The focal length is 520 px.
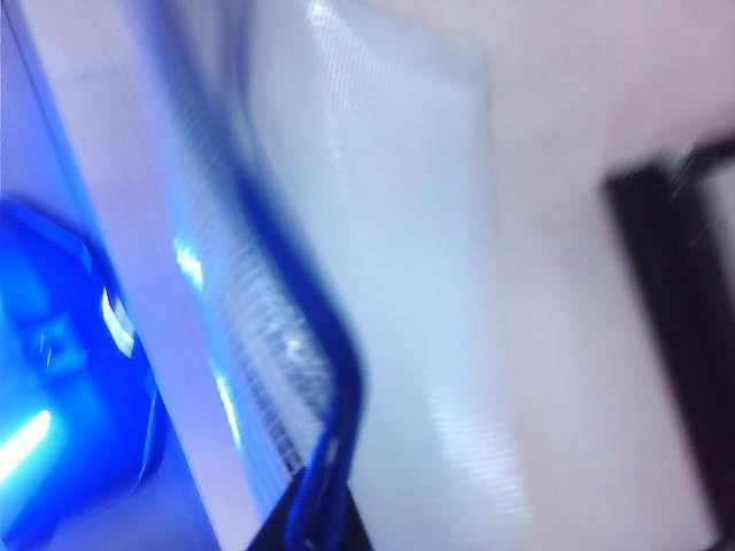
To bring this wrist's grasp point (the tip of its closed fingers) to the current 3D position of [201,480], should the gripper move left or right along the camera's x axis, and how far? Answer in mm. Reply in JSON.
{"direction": "left", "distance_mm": 85}

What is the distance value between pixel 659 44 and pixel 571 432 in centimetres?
29.9

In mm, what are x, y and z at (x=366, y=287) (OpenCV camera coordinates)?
(-4, 9, 325)

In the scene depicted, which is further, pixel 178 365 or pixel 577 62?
pixel 577 62

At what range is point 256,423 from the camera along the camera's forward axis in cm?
28.4

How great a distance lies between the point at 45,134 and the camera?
288mm

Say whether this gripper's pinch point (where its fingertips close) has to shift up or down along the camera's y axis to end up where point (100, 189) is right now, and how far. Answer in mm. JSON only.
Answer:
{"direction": "up", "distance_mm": 84}

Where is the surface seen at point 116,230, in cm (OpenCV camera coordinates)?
(-14.4, -2.5, 29.4)

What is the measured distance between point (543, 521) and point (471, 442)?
0.249 feet

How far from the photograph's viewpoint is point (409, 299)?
13.11 inches

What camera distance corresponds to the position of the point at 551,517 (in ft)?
1.155

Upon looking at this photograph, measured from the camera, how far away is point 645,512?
37.1 cm

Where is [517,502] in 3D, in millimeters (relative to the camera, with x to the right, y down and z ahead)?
(95, 151, 346)

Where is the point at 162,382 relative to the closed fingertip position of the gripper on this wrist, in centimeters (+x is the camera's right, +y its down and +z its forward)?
(-10.7, 2.3, 19.1)

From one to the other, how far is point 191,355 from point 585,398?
0.857ft

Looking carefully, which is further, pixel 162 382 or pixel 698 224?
pixel 698 224

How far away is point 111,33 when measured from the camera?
0.988ft

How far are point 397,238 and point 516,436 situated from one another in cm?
15.4

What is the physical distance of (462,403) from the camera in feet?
1.115

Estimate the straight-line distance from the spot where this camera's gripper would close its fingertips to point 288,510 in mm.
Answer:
13

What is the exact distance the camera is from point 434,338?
33.7 cm

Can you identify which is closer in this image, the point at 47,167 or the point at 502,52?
the point at 47,167

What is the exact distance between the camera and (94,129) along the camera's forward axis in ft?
0.969

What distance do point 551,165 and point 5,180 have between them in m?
0.336

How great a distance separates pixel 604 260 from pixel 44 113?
0.365 m
